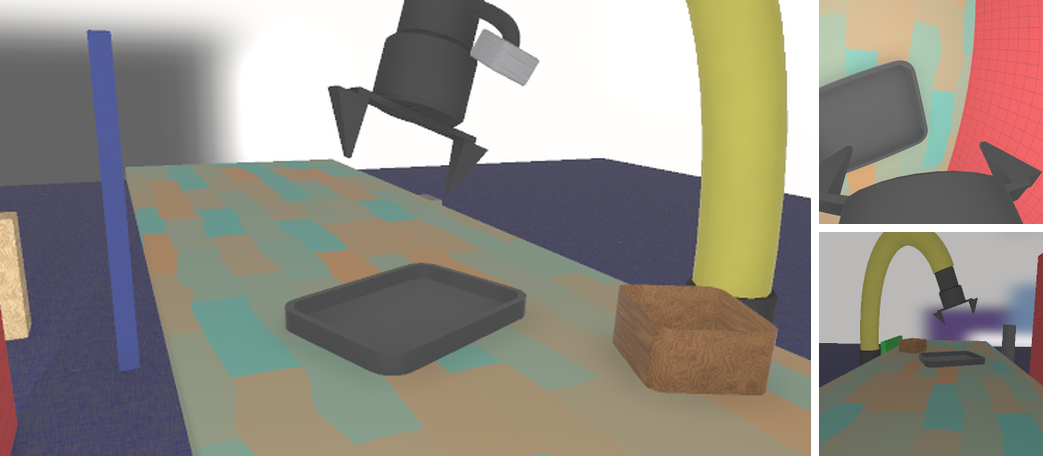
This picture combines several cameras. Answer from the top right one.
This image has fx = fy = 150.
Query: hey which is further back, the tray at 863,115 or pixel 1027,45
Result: pixel 1027,45
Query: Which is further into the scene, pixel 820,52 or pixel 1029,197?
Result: Probably pixel 1029,197.
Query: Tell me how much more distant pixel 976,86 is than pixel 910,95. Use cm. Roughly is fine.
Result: 41 centimetres more distance.
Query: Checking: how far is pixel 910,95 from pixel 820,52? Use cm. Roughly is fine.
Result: Straight line: 17 centimetres.
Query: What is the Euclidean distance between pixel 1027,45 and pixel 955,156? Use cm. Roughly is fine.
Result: I get 64 centimetres.
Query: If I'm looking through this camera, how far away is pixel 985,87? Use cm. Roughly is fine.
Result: I'd estimate 62 centimetres.
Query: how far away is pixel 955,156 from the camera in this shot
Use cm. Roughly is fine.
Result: Close to 79 centimetres.
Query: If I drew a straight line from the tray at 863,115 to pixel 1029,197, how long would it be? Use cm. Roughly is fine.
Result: 60 centimetres or so.
